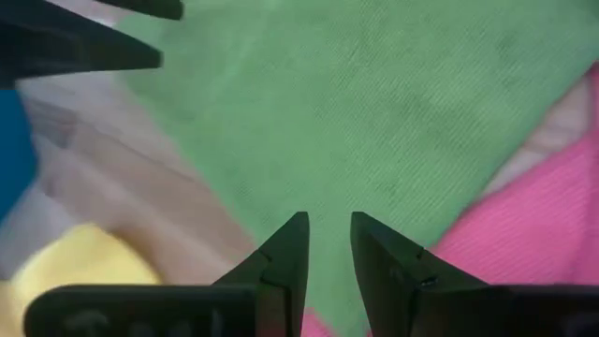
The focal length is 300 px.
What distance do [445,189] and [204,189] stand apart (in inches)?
5.65

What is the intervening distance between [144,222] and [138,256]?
0.025 meters

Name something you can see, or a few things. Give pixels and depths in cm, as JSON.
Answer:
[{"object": "pink cloth towel", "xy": [533, 225], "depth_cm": 12.0}]

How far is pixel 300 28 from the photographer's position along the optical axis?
18.6 centimetres

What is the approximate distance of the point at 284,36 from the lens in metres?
0.191

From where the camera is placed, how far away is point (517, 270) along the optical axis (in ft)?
0.386

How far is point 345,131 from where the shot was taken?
16.4 centimetres

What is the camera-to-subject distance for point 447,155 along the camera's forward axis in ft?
0.457

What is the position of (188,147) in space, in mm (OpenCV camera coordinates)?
(-79, -16, 213)

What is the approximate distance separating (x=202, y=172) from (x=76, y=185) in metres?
0.147

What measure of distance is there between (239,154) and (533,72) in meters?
0.156

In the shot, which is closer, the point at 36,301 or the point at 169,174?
the point at 36,301

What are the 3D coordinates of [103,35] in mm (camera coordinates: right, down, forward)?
(-98, -67, 150)

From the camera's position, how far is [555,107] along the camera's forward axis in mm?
125

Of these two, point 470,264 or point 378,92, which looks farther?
point 378,92

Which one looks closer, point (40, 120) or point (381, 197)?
point (381, 197)

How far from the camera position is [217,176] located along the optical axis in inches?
7.77

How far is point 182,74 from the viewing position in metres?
0.229
